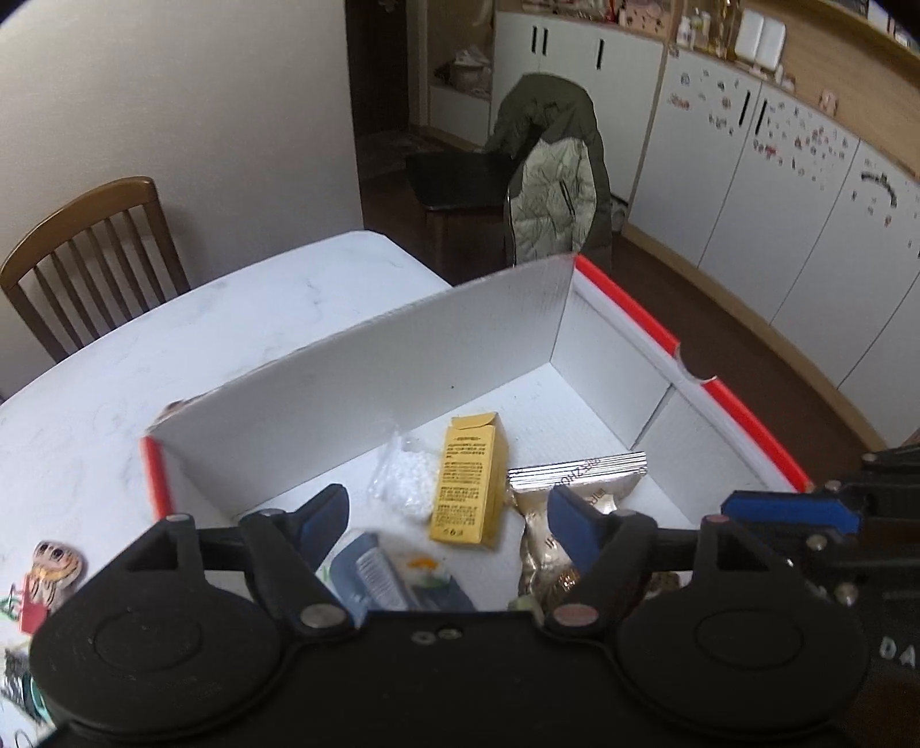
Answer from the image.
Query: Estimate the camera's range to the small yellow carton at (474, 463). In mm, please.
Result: about 241 mm
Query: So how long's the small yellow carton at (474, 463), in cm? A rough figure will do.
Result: about 8 cm
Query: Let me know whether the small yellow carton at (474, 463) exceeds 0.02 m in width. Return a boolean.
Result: true
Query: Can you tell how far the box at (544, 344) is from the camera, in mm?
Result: about 321 mm
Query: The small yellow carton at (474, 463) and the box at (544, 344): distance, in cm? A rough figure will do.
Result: about 12 cm
